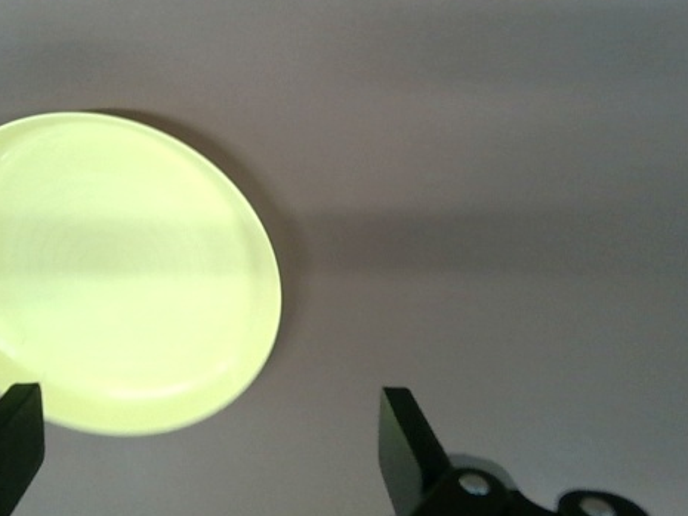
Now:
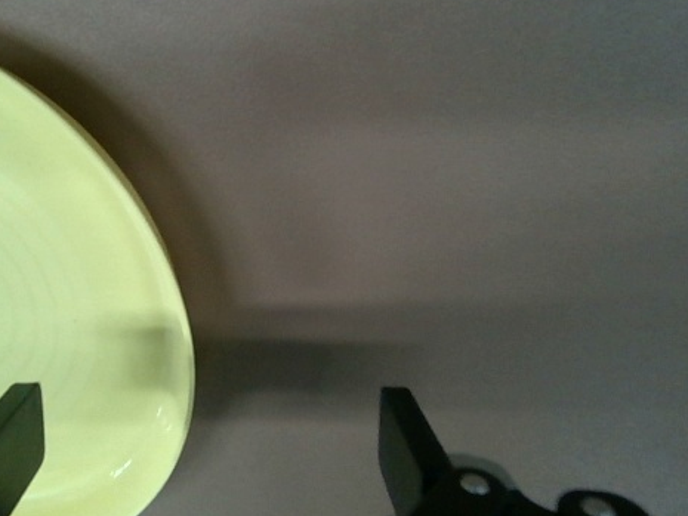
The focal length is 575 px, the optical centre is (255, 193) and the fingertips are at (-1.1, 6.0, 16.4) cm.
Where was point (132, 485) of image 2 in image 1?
[234, 369]
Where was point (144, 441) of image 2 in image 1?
[242, 342]
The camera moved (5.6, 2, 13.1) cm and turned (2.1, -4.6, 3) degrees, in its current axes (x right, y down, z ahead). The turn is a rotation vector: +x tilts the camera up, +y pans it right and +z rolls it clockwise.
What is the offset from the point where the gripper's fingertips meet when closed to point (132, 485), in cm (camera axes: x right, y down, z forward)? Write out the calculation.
In image 1: (234, 369)
Lens distortion: small
Corrected for the turn = (234, 369) rotated by (-2.1, 4.6, -3) degrees = (290, 392)
Shift in x = 290 − 132 = 158 px
Pixels from centre = 290 − 255 = 35 px
Depth = (focal length × move right − pixels from centre × move ahead) / shift = (575 × 5.6 − 35 × 13.1) / 158 = (3220 − 458.5) / 158 = 2761.5 / 158 = 17.5 cm
Right of the camera = (x − centre x) × depth / focal length = (132 − 255) × 17.5 / 575 = -3.7 cm
Down from the camera = (y − centre y) × depth / focal length = (485 − 193) × 17.5 / 575 = 8.9 cm
Offset = (right, down, depth) − fingertips = (-3.7, 8.9, 17.5) − (-1.1, 6.0, 16.4) = (-2.6, 2.9, 1.1) cm
Would closing now pinch that exact spot? no
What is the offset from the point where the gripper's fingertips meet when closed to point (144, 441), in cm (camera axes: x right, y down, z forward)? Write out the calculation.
In image 1: (242, 342)
Lens distortion: small
Corrected for the turn = (242, 342) rotated by (-2.1, 4.6, -3) degrees = (297, 364)
Shift in x = 297 − 144 = 153 px
Pixels from centre = 297 − 255 = 42 px
Depth = (focal length × move right − pixels from centre × move ahead) / shift = (575 × 5.6 − 42 × 13.1) / 153 = (3220 − 550.2) / 153 = 2669.8 / 153 = 17.4 cm
Right of the camera = (x − centre x) × depth / focal length = (144 − 255) × 17.4 / 575 = -3.4 cm
Down from the camera = (y − centre y) × depth / focal length = (441 − 193) × 17.4 / 575 = 7.5 cm
Offset = (right, down, depth) − fingertips = (-3.4, 7.5, 17.4) − (-1.1, 6.0, 16.4) = (-2.3, 1.5, 1.0) cm
Would closing now pinch that exact spot? maybe
